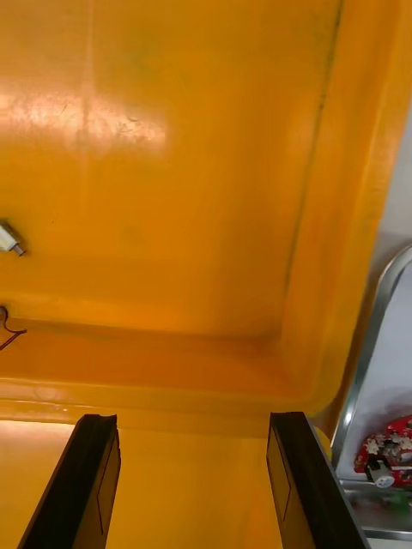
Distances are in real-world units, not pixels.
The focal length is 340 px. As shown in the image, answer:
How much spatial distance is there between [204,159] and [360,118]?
0.097 metres

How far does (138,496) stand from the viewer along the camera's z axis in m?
0.298

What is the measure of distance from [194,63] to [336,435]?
293 mm

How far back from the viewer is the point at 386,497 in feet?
0.997

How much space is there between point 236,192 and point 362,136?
0.283ft

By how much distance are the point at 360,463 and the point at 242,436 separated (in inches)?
6.14

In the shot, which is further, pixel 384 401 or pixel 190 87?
pixel 384 401

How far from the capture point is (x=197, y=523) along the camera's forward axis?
12.17 inches

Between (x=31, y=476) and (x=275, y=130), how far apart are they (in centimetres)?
34.1

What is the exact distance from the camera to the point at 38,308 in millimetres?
250

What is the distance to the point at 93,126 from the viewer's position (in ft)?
0.719

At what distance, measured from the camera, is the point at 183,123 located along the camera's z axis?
0.221 m

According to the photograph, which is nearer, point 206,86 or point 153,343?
point 206,86

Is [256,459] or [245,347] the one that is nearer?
[245,347]

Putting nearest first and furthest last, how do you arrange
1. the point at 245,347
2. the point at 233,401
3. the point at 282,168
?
1. the point at 233,401
2. the point at 282,168
3. the point at 245,347

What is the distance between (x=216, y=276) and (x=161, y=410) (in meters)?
0.099

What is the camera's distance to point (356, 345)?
0.251m

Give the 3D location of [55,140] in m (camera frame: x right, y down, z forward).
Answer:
(-0.094, -0.083, 0.220)

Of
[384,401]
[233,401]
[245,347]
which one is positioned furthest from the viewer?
[384,401]

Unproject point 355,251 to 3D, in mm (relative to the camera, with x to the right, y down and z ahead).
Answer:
(84, -8, 179)

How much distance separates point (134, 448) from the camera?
0.933 feet

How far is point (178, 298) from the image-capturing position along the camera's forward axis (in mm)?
252

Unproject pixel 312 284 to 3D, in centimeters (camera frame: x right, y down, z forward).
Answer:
(7.3, 1.2, 21.4)
